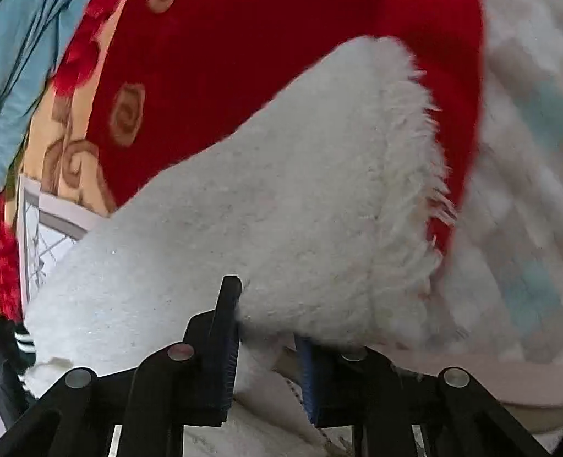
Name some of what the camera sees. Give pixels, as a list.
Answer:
- checked white blanket [553,100]

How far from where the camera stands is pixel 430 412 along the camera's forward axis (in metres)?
0.06

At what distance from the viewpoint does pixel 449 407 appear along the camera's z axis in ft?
0.19

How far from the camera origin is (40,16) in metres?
0.36

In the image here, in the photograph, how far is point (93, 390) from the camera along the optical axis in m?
0.06

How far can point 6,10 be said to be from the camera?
342mm

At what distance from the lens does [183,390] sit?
0.07 m

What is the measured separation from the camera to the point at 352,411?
0.220 ft

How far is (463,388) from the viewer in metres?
0.06
